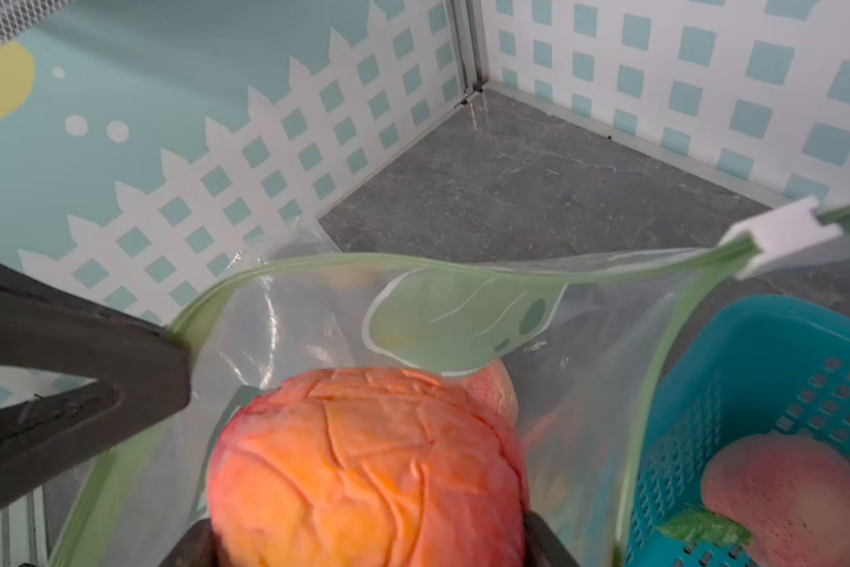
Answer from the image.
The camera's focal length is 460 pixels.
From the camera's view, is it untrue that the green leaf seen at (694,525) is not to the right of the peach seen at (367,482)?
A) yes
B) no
A
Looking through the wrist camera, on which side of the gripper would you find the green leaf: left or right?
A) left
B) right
B
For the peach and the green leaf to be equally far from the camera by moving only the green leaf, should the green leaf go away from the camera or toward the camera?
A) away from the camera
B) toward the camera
B
